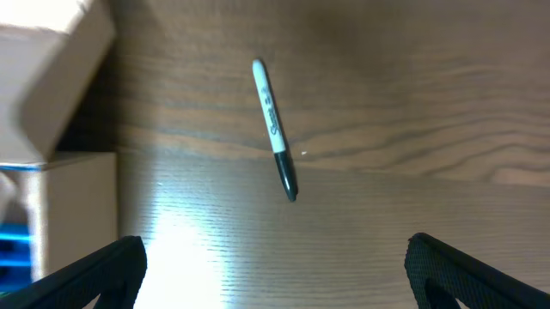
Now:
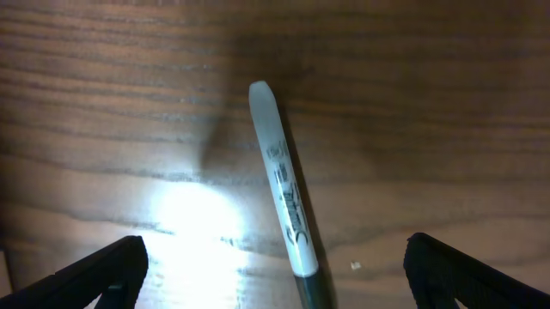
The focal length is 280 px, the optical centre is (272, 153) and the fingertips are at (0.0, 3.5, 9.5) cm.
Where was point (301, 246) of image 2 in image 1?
[277, 136]
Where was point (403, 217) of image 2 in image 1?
[327, 126]
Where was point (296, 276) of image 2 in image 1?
[274, 153]
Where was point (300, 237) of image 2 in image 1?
[277, 131]
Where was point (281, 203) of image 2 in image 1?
[267, 114]
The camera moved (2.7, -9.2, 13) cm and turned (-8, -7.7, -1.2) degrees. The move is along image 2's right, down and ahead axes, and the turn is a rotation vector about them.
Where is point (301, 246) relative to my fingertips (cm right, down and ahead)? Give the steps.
Same point in image 1: (277, 136)
Lens distortion: small
Corrected for the turn = (277, 136) rotated by (8, 7.7, 1.2) degrees = (316, 96)
Shift in y = 96 − 246 = -150 px
Pixels from centre = 96 − 153 = -57 px
Depth = (focal length × move down − pixels from centre × move ahead) / shift = (280 × (-9.2) − (-57) × 13) / (-150) = (-2576 − (-741)) / (-150) = -1835 / (-150) = 12.2 cm
Right of the camera = (x − centre x) × depth / focal length = (301 − 272) × 12.2 / 280 = 1.3 cm
Down from the camera = (y − centre y) × depth / focal length = (246 − 153) × 12.2 / 280 = 4.1 cm
Offset = (right, down, depth) − fingertips = (1.3, 4.1, 12.2) − (0.0, 3.5, 9.5) = (1.3, 0.6, 2.7) cm
Is that point where the fingertips would close? no
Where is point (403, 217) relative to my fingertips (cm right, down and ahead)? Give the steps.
Same point in image 1: (327, 126)
Lens distortion: small
Corrected for the turn = (327, 126) rotated by (8, 7.7, 1.2) degrees = (370, 86)
Shift in y = 86 − 217 = -131 px
Pixels from centre = 86 − 153 = -67 px
Depth = (focal length × move down − pixels from centre × move ahead) / shift = (280 × (-9.2) − (-67) × 13) / (-131) = (-2576 − (-871)) / (-131) = -1705 / (-131) = 13.0 cm
Right of the camera = (x − centre x) × depth / focal length = (403 − 272) × 13.0 / 280 = 6.1 cm
Down from the camera = (y − centre y) × depth / focal length = (217 − 153) × 13.0 / 280 = 3.0 cm
Offset = (right, down, depth) − fingertips = (6.1, 3.0, 13.0) − (0.0, 3.5, 9.5) = (6.1, -0.5, 3.5) cm
Is that point where the fingertips would close? no
